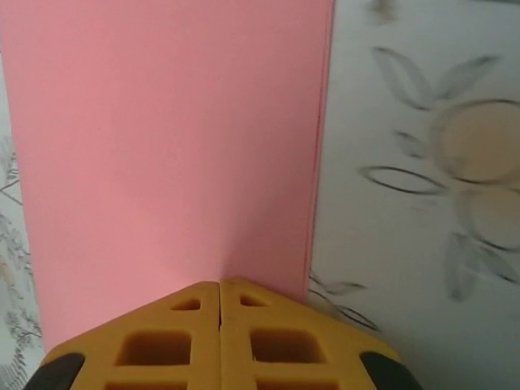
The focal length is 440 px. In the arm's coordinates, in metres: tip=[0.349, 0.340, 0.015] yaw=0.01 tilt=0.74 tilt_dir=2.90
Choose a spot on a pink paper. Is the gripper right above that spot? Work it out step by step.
Pink paper: at (164, 1)
Where the gripper would land: (226, 299)
Error right in the image: about -0.013 m
Error up in the image: about 0.061 m
Image right, in the arm's axes = (cos(yaw), sin(yaw)) = (cos(0.01), sin(0.01)) = (1.000, 0.010)
Image up, in the arm's axes = (-sin(yaw), cos(yaw)) = (-0.010, 1.000)
Move = error right * image right + error up * image up = -0.013 * (1.000, 0.010) + 0.061 * (-0.010, 1.000) = (-0.014, 0.061) m
Target = tip + move = (0.349, 0.340) + (-0.014, 0.061) = (0.335, 0.401) m
Length of the move = sqrt((-0.014)^2 + 0.061^2) = 0.063 m
Lined up (within 0.02 m)? 0.063 >= 0.02, so no
